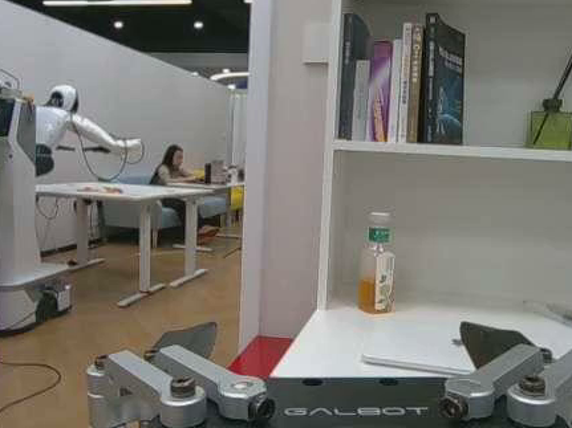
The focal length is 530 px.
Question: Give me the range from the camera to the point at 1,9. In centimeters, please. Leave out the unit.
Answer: 395.8

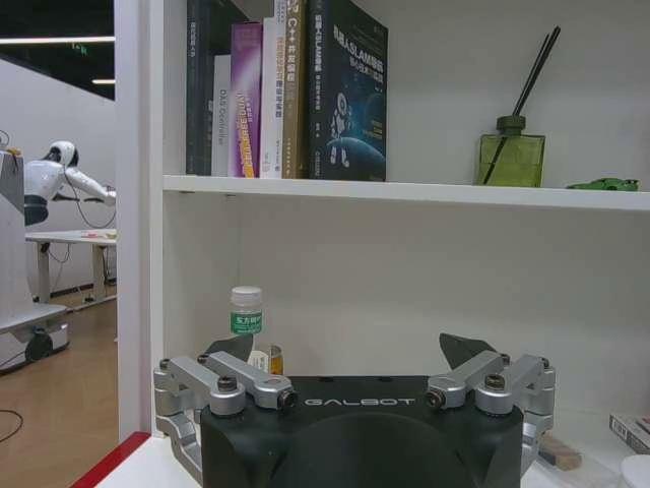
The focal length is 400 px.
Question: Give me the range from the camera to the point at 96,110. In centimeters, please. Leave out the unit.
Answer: 454.5

